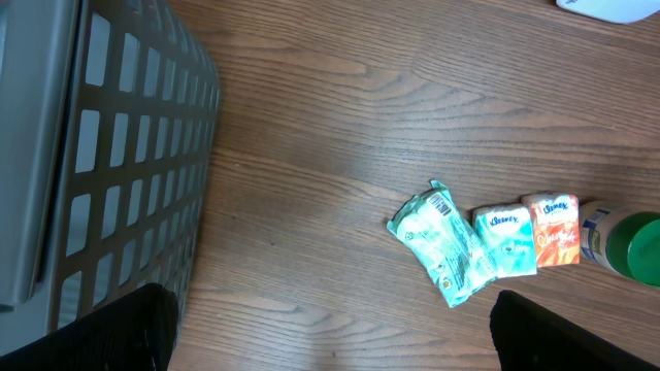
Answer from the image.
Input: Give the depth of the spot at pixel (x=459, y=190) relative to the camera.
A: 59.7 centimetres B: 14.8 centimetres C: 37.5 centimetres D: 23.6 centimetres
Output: C: 37.5 centimetres
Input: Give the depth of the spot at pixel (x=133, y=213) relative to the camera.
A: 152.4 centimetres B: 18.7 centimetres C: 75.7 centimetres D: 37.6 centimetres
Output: B: 18.7 centimetres
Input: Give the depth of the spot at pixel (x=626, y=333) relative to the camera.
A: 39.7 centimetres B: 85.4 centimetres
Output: A: 39.7 centimetres
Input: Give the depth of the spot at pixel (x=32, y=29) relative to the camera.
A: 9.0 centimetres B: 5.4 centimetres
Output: A: 9.0 centimetres
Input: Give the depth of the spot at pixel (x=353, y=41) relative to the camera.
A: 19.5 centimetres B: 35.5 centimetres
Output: B: 35.5 centimetres
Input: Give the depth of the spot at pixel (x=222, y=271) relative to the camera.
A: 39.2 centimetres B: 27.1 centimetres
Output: A: 39.2 centimetres
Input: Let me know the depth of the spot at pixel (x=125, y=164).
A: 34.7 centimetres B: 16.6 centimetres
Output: B: 16.6 centimetres
